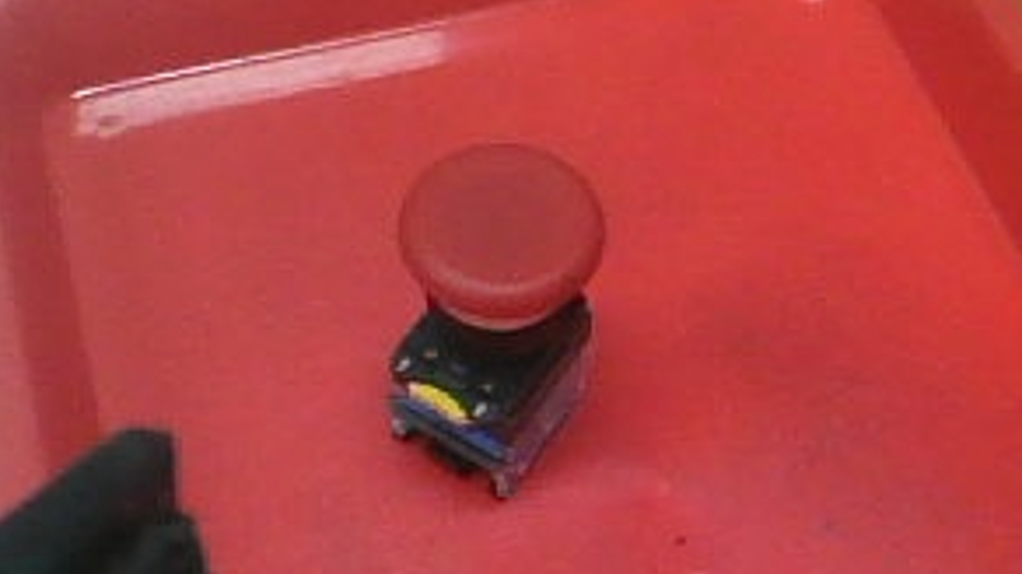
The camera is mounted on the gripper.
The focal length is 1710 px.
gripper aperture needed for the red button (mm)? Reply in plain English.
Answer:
About 36 mm.
